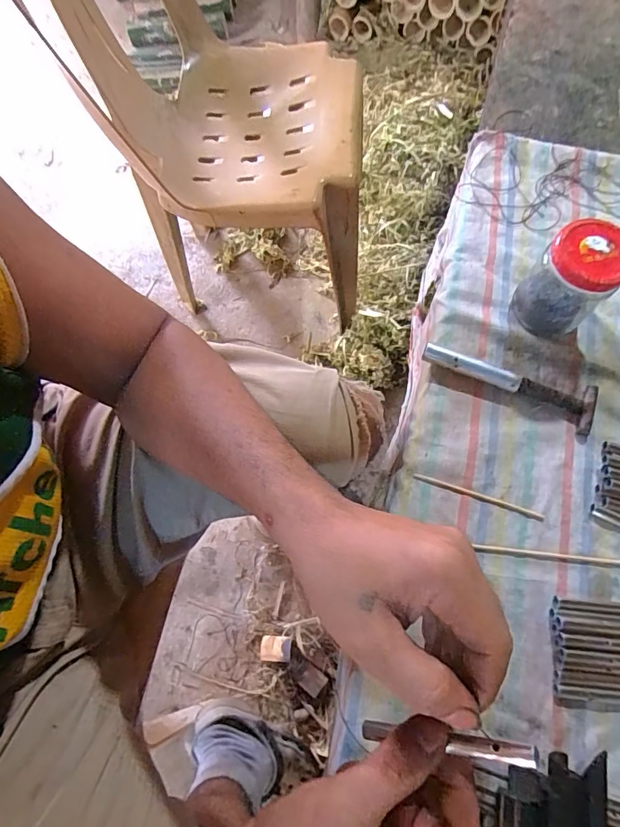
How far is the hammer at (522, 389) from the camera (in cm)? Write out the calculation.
Opposite edges: (427, 344), (592, 425)
Physical span parallel to the image plane ≈ 16.8 cm
Span in the image = √((592 - 427)² + (425 - 344)²) = 184 px
Focal length ≈ 450 px
Distance = focal length · physical span / span in the image = 450 · 16.8 / 184 = 41.1 cm
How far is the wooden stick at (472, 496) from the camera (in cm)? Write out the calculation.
Opposite edges: (414, 474), (544, 519)
Physical span parallel to the image plane ≈ 11.9 cm
Span in the image = √((544 - 414)² + (519 - 474)²) = 138 px
Distance = focal length · physical span / span in the image = 450 · 11.9 / 138 = 38.8 cm
